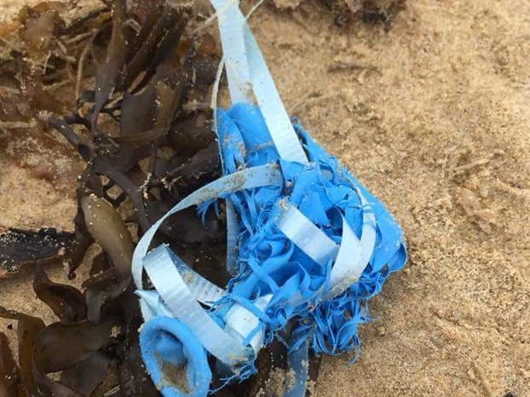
the shredded blue plastic at (286, 257), width
7.4 centimetres

Set the gripper width for the brown seaweed at (60, 297): how wide is it?
1.3 centimetres

From this vantage point, how far off is the dark kelp blade at (72, 343)?
43.9 centimetres

How far apart, point to point, are the dark kelp blade at (72, 343) and the brown seaweed at (60, 297)?
2.3 centimetres

